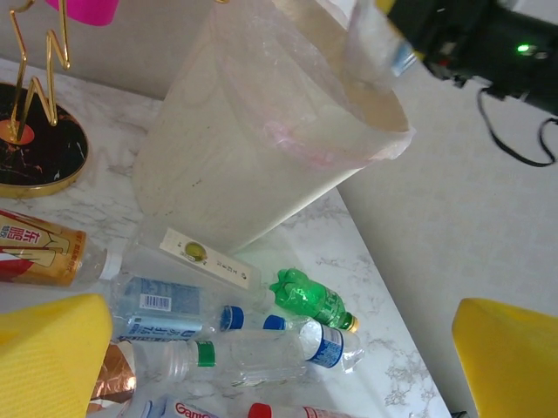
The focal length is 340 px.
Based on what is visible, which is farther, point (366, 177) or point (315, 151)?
point (366, 177)

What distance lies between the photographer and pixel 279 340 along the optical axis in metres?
0.419

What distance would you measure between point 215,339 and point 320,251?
1.095 ft

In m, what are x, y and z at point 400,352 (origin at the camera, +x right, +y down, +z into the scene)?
(0.241, 0.284, 0.665)

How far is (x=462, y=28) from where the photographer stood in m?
0.270

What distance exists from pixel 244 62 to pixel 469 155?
598mm

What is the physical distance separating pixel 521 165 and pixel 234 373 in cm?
63.6

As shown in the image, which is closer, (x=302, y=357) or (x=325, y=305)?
(x=302, y=357)

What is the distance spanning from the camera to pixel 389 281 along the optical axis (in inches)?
32.21

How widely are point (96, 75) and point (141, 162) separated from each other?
203 mm

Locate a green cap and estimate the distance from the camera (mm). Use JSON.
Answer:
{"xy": [206, 353], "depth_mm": 366}

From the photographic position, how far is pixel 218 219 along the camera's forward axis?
419mm

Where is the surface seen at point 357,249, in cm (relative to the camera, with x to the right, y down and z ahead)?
(17.8, 9.5, 76.9)

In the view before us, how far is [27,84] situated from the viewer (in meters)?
0.451

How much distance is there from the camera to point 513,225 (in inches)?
25.55

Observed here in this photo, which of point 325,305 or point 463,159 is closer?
point 325,305

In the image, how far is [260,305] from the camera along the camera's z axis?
1.512 feet

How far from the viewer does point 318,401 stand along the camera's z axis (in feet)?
1.572
